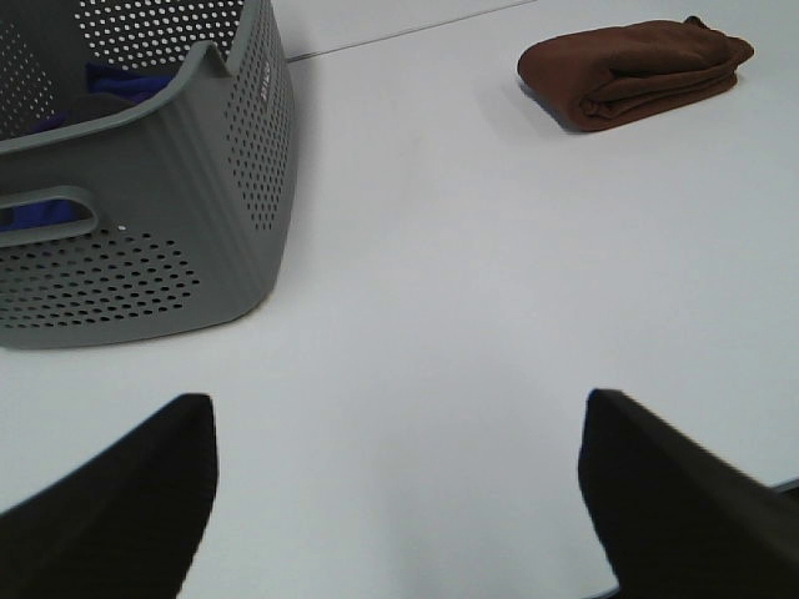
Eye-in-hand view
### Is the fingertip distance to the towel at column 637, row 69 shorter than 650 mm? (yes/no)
yes

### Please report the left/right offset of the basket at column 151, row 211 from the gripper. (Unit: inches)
left by 4.7 in

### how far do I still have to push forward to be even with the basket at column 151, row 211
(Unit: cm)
20.0 cm

